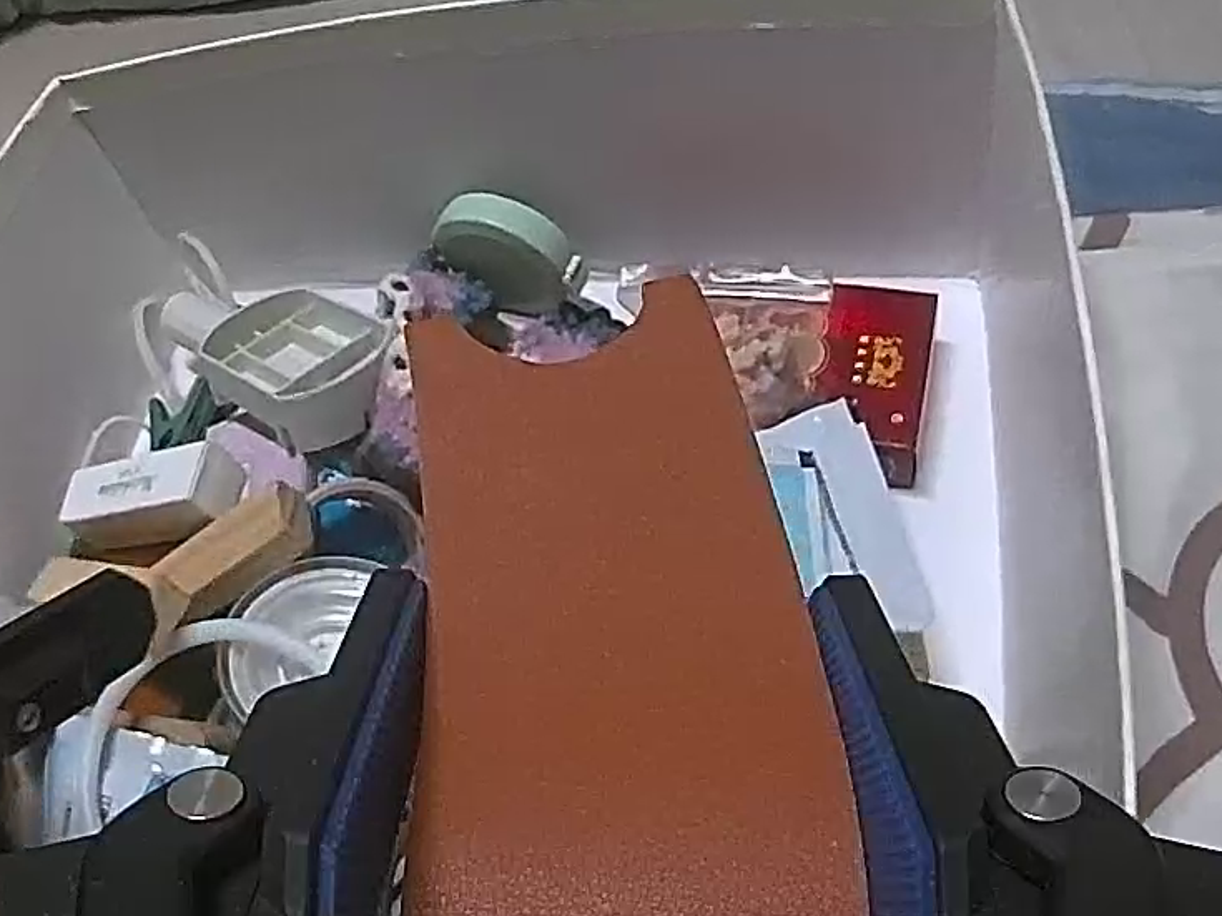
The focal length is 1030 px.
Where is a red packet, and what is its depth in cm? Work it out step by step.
Pixel: (877, 331)
Endpoints: (816, 378), (927, 392)
Span in pixels = sqrt((927 - 816)**2 + (392 - 378)**2) = 112 px
Physical span ~ 3.2 cm
Depth = focal length * physical span / span in pixels = 1030 * 3.2 / 112 = 29.4 cm
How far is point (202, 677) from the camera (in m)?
0.234
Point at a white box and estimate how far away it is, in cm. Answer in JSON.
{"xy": [858, 128], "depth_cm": 28.4}
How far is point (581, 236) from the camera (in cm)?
33.3
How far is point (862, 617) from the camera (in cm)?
10.4
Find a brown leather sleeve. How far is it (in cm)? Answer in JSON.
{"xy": [635, 850], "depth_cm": 8.4}
